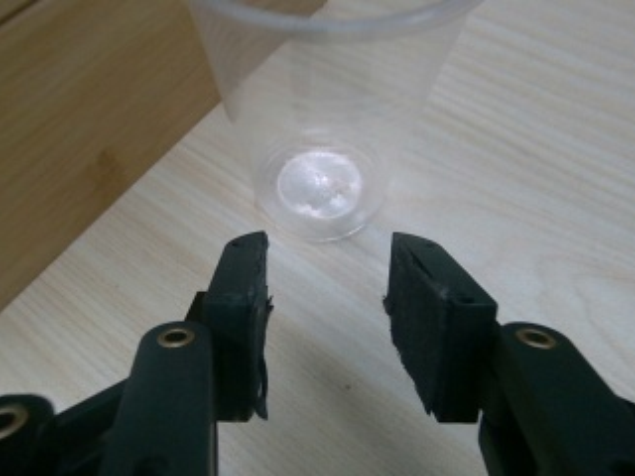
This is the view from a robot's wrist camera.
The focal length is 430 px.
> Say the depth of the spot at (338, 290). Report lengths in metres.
0.148 m from the camera.
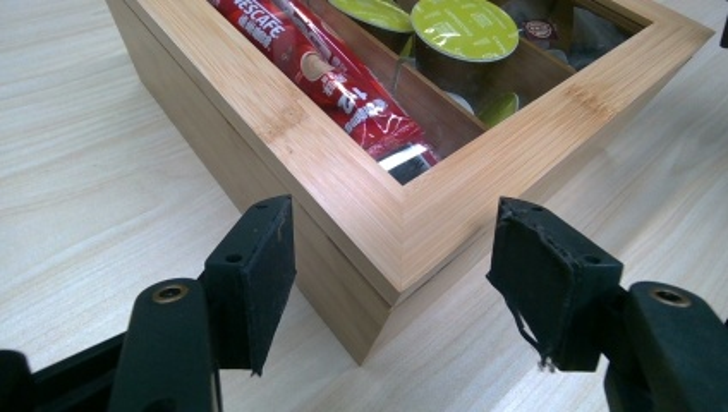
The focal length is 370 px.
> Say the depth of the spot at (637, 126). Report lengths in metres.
0.280 m from the camera.
